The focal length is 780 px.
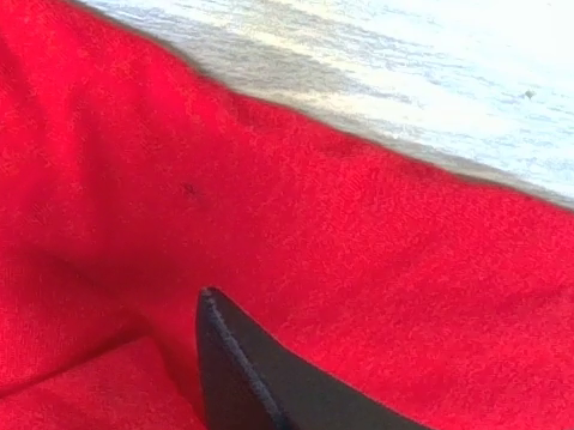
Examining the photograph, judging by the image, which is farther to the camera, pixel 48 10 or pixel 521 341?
pixel 521 341

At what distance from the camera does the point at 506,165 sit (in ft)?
0.589

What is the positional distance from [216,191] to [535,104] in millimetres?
67

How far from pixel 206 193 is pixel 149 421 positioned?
6.0 cm

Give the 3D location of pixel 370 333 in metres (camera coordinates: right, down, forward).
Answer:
(0.018, 0.027, 0.187)

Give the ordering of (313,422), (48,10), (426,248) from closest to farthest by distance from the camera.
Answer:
(313,422), (48,10), (426,248)

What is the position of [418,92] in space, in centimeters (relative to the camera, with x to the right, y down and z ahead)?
(2.6, -2.6, 17.4)

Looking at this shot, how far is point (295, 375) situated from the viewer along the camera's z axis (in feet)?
0.336

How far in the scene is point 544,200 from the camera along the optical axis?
179 mm

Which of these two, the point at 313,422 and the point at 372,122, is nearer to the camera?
the point at 313,422

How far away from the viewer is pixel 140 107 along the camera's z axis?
0.167 m

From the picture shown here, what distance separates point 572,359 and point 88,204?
11.3 cm

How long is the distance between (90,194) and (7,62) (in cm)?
3.5

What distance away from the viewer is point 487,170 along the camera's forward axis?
0.180m

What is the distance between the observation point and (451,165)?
0.179 metres

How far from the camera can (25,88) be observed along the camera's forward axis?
16.6 cm

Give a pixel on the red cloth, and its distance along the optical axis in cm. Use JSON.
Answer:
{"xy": [48, 128], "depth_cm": 16.9}

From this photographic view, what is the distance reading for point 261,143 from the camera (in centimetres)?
17.0
